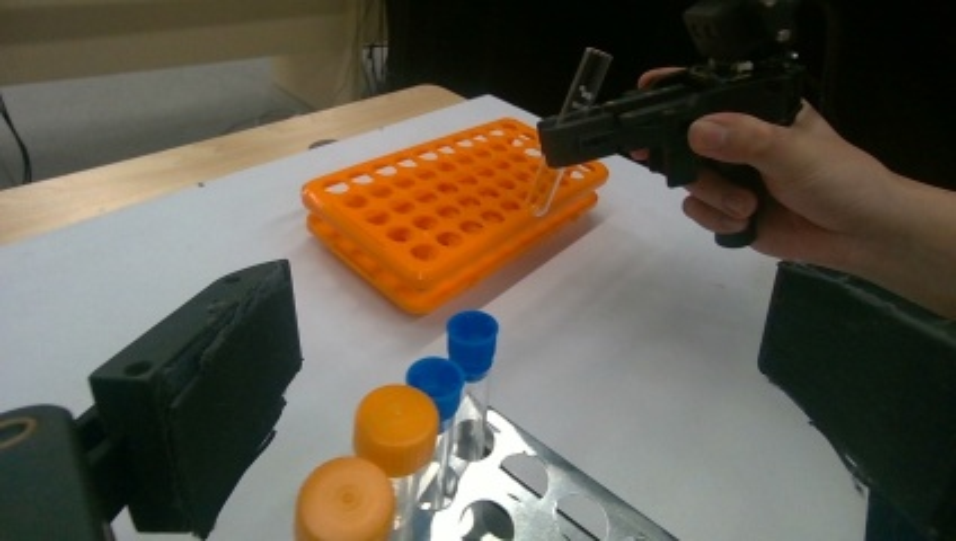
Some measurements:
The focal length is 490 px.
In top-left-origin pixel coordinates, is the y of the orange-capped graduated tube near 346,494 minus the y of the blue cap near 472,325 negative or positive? positive
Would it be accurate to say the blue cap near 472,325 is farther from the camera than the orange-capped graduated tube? yes
